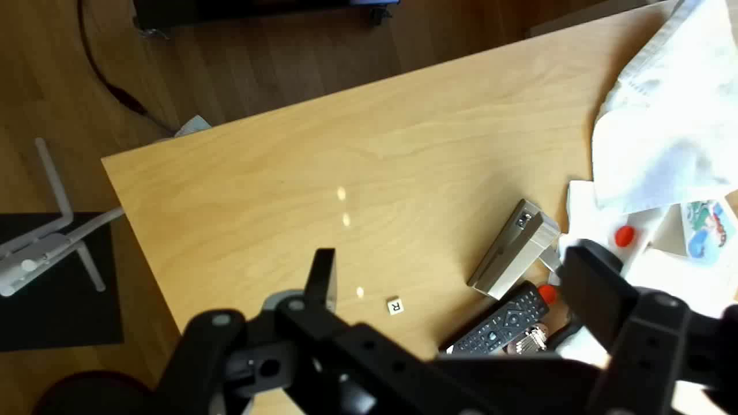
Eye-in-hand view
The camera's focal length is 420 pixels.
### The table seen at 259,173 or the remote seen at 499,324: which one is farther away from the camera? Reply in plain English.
Of the table seen at 259,173 and the remote seen at 499,324, the one with the larger depth is the remote.

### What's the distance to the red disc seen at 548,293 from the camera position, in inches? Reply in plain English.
Along the camera's viewing axis, the red disc seen at 548,293 is 24.1 in out.

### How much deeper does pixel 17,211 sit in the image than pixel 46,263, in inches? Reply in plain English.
In this image, pixel 17,211 is behind pixel 46,263 by roughly 15.0 in.

